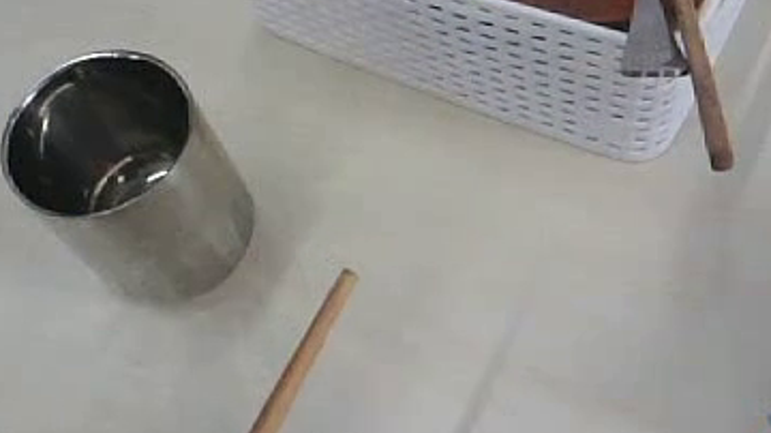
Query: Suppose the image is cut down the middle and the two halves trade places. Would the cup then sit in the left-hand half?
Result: No.
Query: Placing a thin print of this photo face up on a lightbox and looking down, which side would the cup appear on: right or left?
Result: Left.
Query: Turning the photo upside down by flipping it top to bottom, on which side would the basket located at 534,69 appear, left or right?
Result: Right.
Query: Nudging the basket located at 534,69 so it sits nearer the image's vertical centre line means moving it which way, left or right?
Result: Left.
